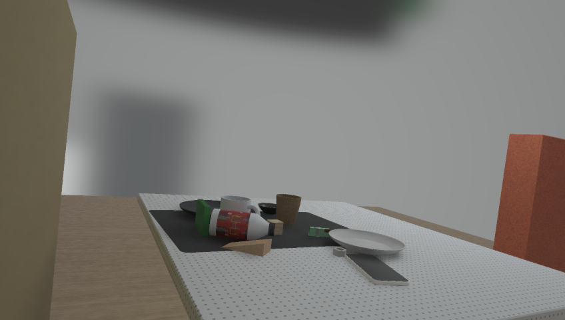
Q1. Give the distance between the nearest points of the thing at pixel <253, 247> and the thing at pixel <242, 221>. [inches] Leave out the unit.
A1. 0.8

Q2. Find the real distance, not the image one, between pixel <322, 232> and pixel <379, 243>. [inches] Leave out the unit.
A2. 5.9

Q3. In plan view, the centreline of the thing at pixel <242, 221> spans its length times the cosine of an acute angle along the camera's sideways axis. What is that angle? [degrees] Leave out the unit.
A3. 2

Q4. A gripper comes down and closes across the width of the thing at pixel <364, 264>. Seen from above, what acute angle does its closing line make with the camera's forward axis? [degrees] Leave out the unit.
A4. 79

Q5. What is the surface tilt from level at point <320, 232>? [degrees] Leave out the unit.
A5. 89

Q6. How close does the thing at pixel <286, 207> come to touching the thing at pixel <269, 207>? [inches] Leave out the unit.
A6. 2.3

